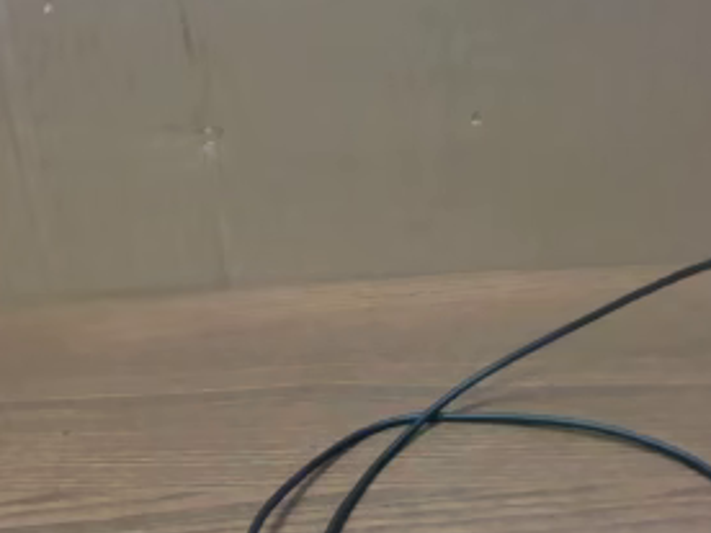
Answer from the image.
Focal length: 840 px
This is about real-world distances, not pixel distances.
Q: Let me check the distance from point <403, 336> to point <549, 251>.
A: 14.5 cm
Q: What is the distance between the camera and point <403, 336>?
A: 55.4 cm
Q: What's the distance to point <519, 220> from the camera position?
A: 62.1 cm
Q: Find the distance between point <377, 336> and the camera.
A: 55.7 cm
